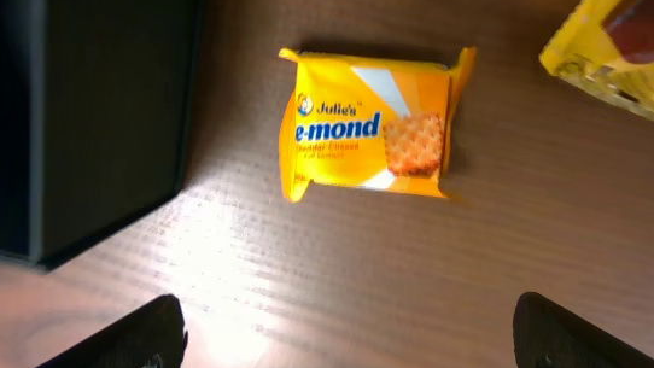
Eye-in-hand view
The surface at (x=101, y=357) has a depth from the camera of 2.7 inches.
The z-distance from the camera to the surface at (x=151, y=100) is 5.8 inches.
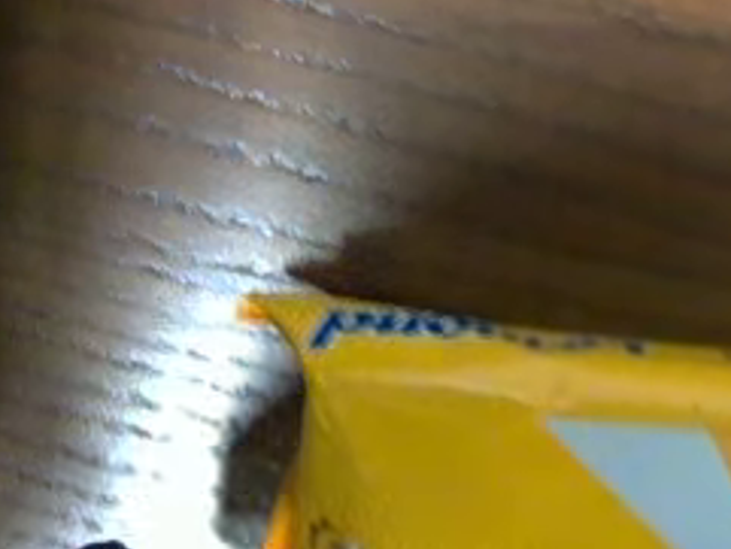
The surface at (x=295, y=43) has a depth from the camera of 4.1 inches.
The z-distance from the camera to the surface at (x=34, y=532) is 4.8 inches.
